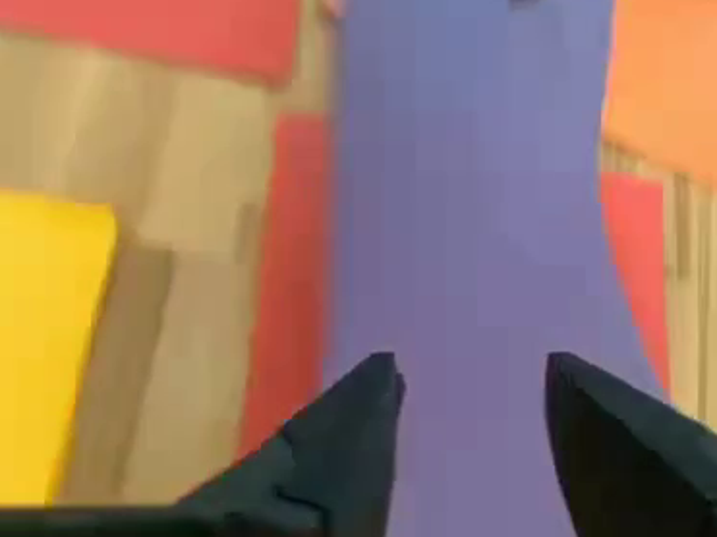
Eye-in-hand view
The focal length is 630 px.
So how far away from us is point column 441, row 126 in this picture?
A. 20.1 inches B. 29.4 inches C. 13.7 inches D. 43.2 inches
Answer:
C
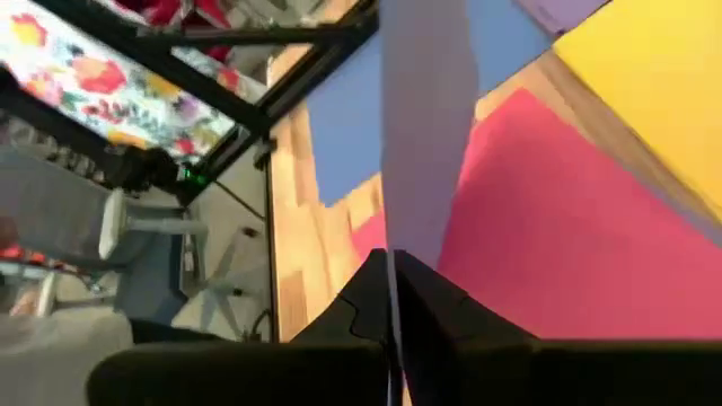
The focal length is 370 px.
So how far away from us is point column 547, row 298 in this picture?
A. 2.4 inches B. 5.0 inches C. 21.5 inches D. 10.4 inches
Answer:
D
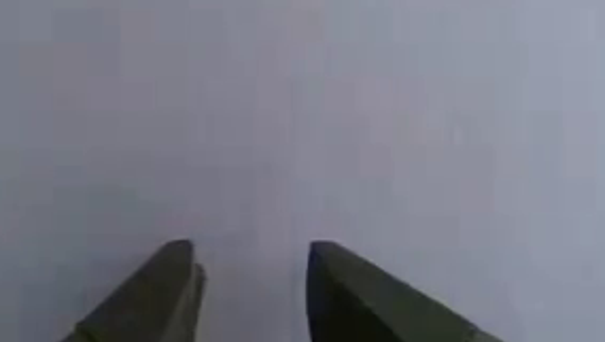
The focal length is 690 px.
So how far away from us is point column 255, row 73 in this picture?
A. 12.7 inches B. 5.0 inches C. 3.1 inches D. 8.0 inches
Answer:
B
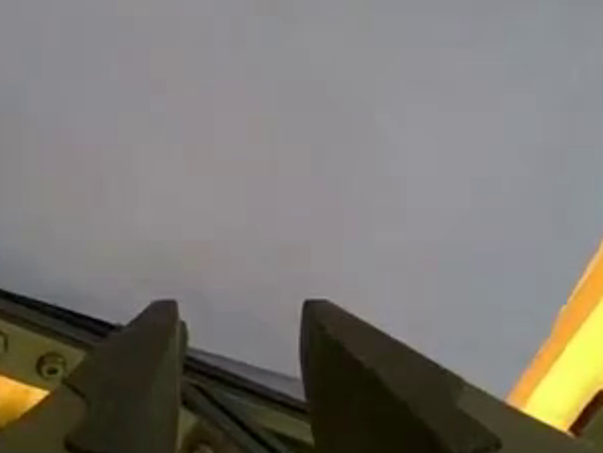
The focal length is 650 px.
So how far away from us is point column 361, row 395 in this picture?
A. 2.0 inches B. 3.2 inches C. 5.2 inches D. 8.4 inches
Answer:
B
